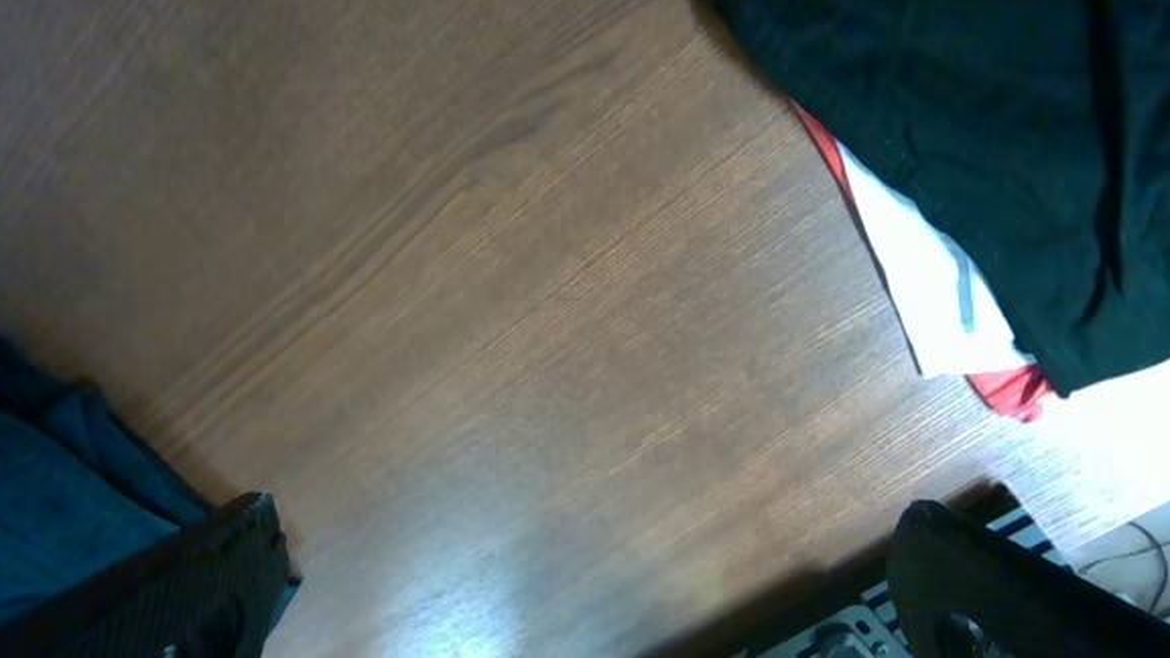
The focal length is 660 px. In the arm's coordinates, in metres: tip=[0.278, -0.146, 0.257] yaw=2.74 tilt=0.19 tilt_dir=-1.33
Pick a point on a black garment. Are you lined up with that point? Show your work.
Black garment: pixel (1010, 59)
Where the gripper would land: (648, 218)
Offset right in the image: about 0.159 m
Offset up in the image: about 0.078 m
Image right, in the arm's axes = (cos(yaw), sin(yaw)) = (cos(2.74), sin(2.74)) = (-0.920, 0.391)
Image up, in the arm's axes = (-sin(yaw), cos(yaw)) = (-0.391, -0.920)
Move = offset right * image right + offset up * image up = 0.159 * (-0.920, 0.391) + 0.078 * (-0.391, -0.920) = (-0.177, -0.010) m
Goal = tip + move = (0.278, -0.146) + (-0.177, -0.010) = (0.101, -0.156) m
Length of the move = sqrt((-0.177)^2 + (-0.010)^2) = 0.177 m
Lined up (within 0.02 m)? 0.177 >= 0.02, so no
